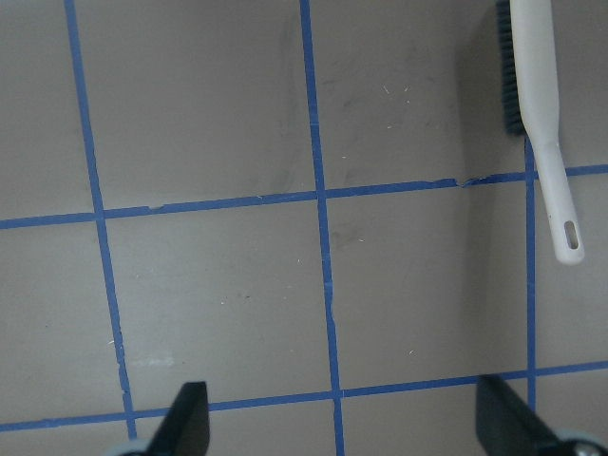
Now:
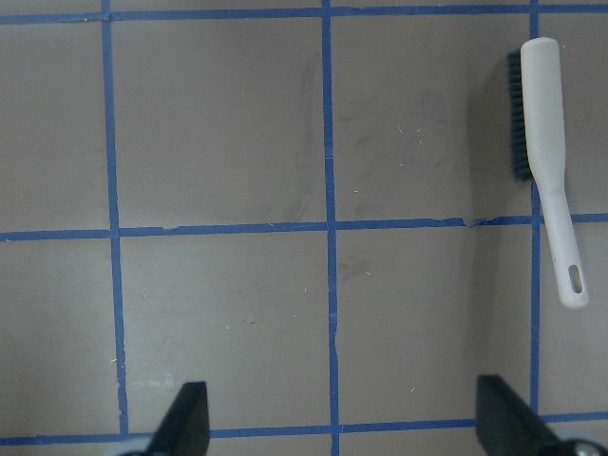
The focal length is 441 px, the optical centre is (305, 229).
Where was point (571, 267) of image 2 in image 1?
[567, 223]
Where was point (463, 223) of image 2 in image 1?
[455, 184]
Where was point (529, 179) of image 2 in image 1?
[522, 134]
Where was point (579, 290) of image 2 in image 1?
[575, 245]
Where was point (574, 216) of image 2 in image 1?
[569, 169]
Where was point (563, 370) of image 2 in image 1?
[560, 325]
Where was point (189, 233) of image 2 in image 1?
[176, 211]
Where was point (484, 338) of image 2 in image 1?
[480, 298]
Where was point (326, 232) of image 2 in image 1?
[316, 201]
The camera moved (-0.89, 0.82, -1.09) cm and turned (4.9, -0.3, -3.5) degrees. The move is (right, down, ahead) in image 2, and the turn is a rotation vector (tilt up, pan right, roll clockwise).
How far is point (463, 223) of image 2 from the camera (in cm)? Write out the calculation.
Same point in image 1: (455, 184)
Lens distortion: small
Corrected for the turn = (455, 184) rotated by (-4.9, 0.3, 3.5) degrees = (458, 231)
Shift in y = 231 - 223 = 8 px, too small to triangulate
Depth by eye ~ 50.7 cm
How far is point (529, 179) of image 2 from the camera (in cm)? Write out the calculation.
Same point in image 1: (522, 134)
Lens distortion: small
Corrected for the turn = (522, 134) rotated by (-4.9, 0.3, 3.5) degrees = (526, 186)
Shift in y = 186 - 179 = 7 px, too small to triangulate
Depth by eye ~ 50.5 cm
